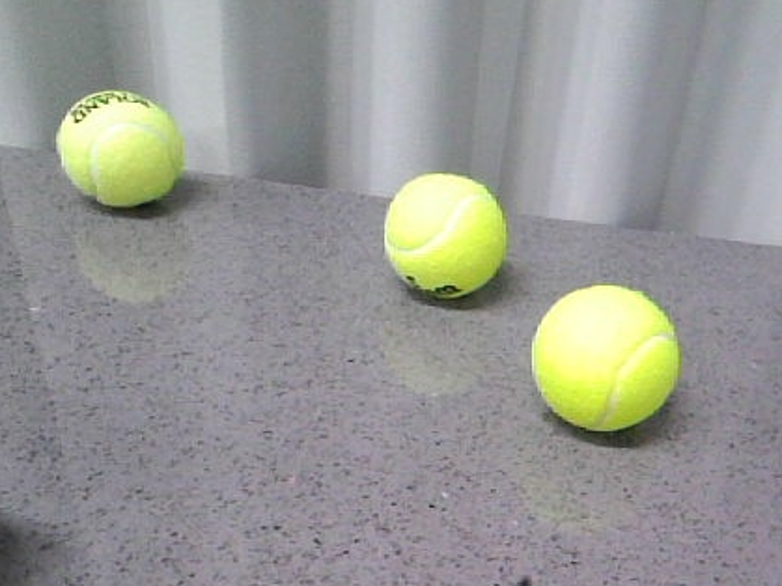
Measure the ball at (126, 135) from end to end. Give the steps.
Actual size ≈ 6.5 cm
Edges: (95, 199), (145, 99)
Apparent size = √((145 − 95)² + (199 − 99)²) = 112 px
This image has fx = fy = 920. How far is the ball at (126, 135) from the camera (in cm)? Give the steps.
Distance = focal length × actual size ÷ apparent size = 920 × 6.5 ÷ 112 = 53.4 cm
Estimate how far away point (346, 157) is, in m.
0.636
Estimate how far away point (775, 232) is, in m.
0.638
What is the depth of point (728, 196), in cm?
63.8
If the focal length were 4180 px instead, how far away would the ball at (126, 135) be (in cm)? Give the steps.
Distance = focal length × actual size ÷ apparent size = 4180 × 6.5 ÷ 112 = 242.6 cm
